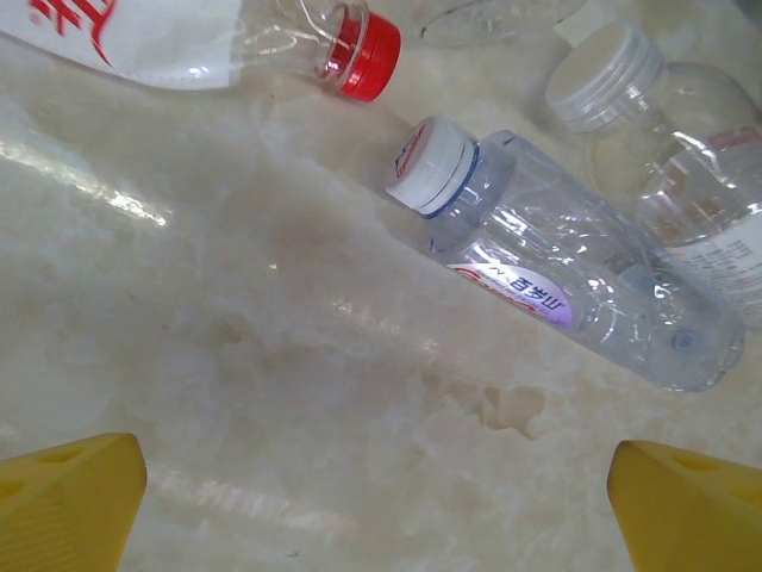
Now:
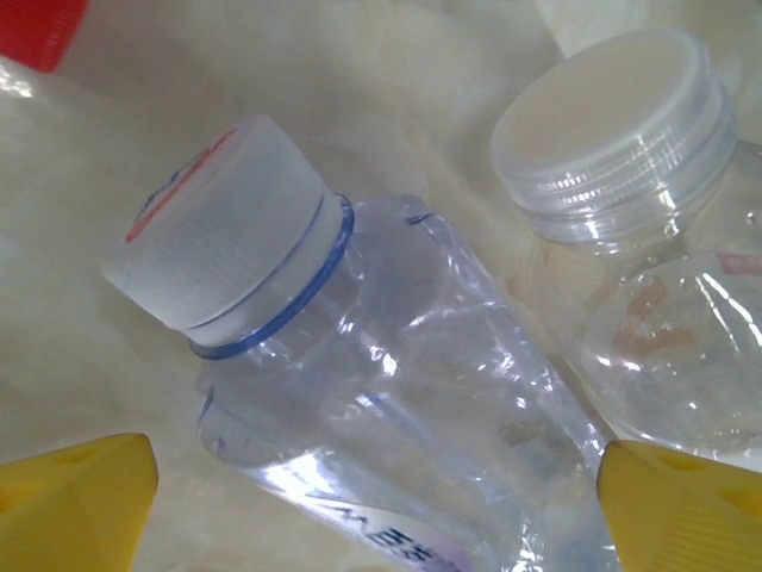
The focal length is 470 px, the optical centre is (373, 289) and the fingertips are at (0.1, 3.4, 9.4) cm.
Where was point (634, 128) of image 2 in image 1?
[608, 64]
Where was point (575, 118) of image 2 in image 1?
[581, 70]
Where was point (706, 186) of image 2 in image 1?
[654, 80]
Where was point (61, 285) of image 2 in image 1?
[361, 201]
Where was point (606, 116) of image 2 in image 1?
[595, 63]
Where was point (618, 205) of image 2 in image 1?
[611, 101]
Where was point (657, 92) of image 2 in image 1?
[615, 46]
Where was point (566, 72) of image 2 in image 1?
[575, 52]
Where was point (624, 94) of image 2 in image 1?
[601, 52]
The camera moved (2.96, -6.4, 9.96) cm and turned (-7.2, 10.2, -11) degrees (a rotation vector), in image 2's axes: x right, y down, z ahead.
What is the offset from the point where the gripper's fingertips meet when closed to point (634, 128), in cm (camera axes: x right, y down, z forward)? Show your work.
Same point in image 1: (608, 64)
Lens distortion: small
Corrected for the turn = (608, 64) rotated by (7.2, -10.2, 11) degrees = (565, 50)
Shift in y = 50 - 128 = -78 px
Pixels from centre = 50 - 289 = -239 px
Depth = (focal length * move down - pixels from centre * move ahead) / shift = (470 * (-6.4) - (-239) * 9.96) / (-78) = (-3008 - (-2380.44)) / (-78) = -627.56 / (-78) = 8.0 cm
Right of the camera = (x - centre x) * depth / focal length = (634 - 373) * 8.0 / 470 = 4.4 cm
Down from the camera = (y - centre y) * depth / focal length = (128 - 289) * 8.0 / 470 = -2.7 cm
Offset = (right, down, depth) - fingertips = (4.4, -2.7, 8.0) - (0.1, 3.4, 9.4) = (4.3, -6.1, -1.4) cm
Would closing now pinch that exact spot? no
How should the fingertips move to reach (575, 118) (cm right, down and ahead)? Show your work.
Same point in image 1: (581, 70)
Lens distortion: small
Corrected for the turn = (581, 70) rotated by (7.2, -10.2, 11) degrees = (539, 49)
Shift in y = 49 - 118 = -69 px
Pixels from centre = 49 - 289 = -240 px
Depth = (focal length * move down - pixels from centre * move ahead) / shift = (470 * (-6.4) - (-240) * 9.96) / (-69) = (-3008 - (-2390.4)) / (-69) = -617.6 / (-69) = 9.0 cm
Right of the camera = (x - centre x) * depth / focal length = (575 - 373) * 9.0 / 470 = 3.9 cm
Down from the camera = (y - centre y) * depth / focal length = (118 - 289) * 9.0 / 470 = -3.3 cm
Offset = (right, down, depth) - fingertips = (3.9, -3.3, 9.0) - (0.1, 3.4, 9.4) = (3.8, -6.7, -0.4) cm
Would closing now pinch that exact spot? no
